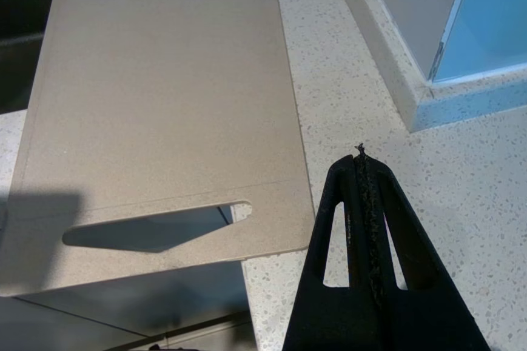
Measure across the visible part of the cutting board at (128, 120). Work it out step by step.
Physical span: about 24.5 cm
Edge pixels: (21, 138), (293, 95)
Span in pixels = sqrt((293 - 21)^2 + (138 - 95)^2) = 275 px
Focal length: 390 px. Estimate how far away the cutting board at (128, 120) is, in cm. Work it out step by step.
Depth = focal length * physical span / span in pixels = 390 * 24.5 / 275 = 34.7 cm
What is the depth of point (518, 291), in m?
0.284
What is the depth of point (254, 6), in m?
0.429
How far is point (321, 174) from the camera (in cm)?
32.9
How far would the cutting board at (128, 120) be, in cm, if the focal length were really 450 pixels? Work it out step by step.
Depth = focal length * physical span / span in pixels = 450 * 24.5 / 275 = 40.1 cm
